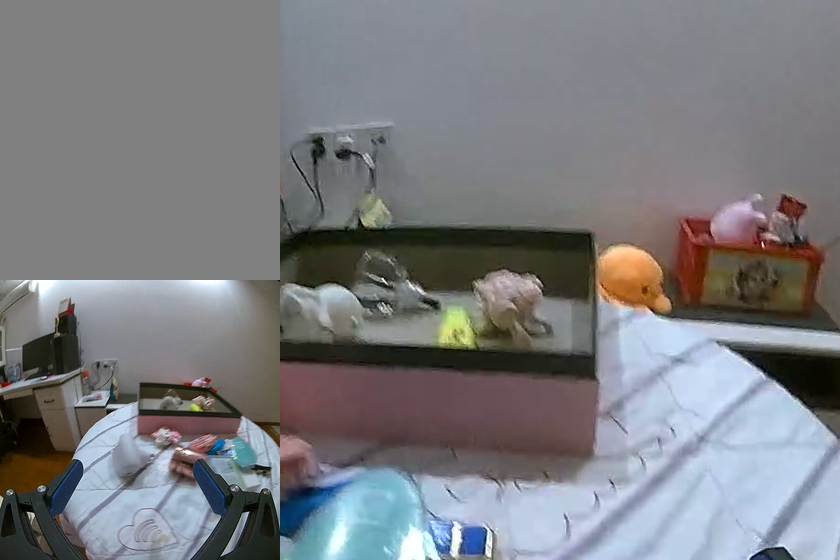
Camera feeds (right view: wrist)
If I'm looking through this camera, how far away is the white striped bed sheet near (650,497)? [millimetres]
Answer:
255 millimetres.
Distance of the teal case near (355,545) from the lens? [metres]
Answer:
0.172 metres.
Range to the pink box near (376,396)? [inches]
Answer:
11.2 inches.
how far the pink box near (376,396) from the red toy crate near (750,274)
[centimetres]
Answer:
110.8 centimetres.
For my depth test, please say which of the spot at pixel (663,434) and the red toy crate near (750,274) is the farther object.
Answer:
The red toy crate near (750,274).
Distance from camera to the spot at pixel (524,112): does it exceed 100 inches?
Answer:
No.
